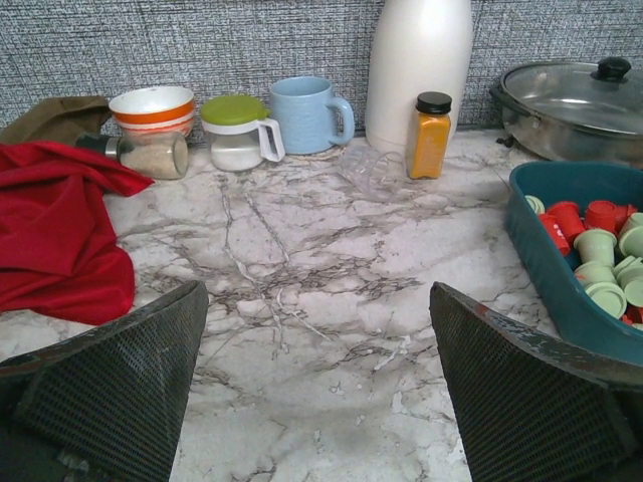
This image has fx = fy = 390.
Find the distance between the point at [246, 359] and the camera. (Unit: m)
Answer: 0.33 metres.
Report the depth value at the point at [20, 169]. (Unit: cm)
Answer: 39 centimetres.
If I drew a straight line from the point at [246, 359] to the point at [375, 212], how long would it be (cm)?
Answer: 24 centimetres.
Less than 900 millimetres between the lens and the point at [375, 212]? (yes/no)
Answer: Yes.
